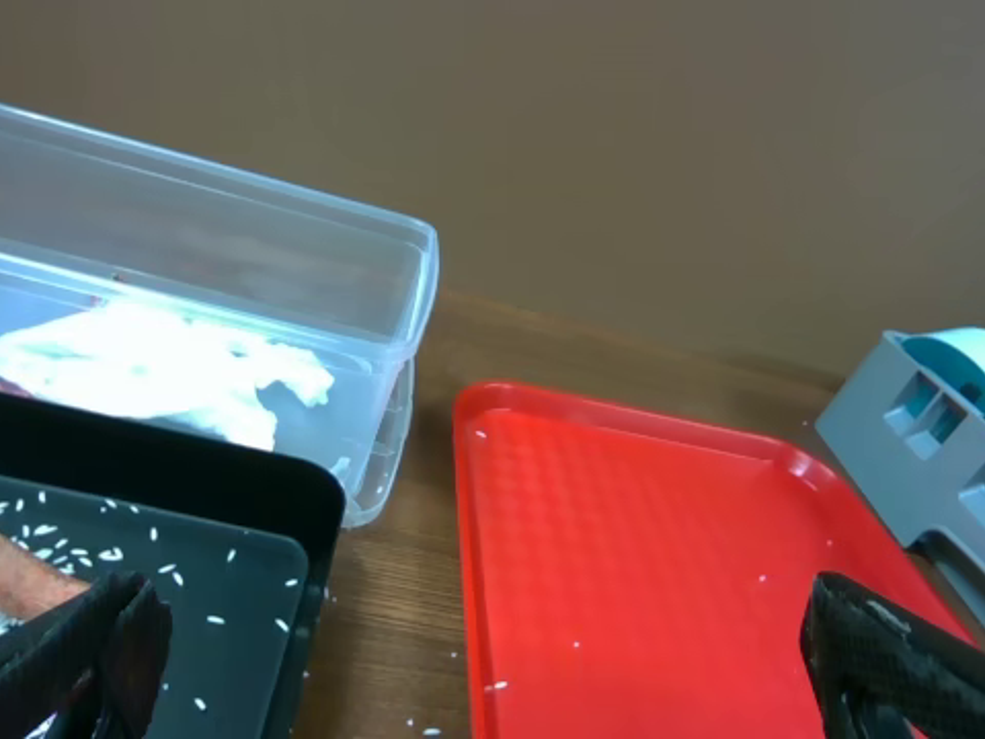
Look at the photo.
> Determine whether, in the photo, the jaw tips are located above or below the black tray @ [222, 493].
below
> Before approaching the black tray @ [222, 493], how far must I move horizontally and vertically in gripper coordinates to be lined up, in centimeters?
left by 11.9 centimeters, down by 11.1 centimeters
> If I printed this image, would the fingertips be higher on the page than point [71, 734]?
yes
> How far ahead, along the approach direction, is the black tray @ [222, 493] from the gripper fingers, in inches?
~7.0 inches
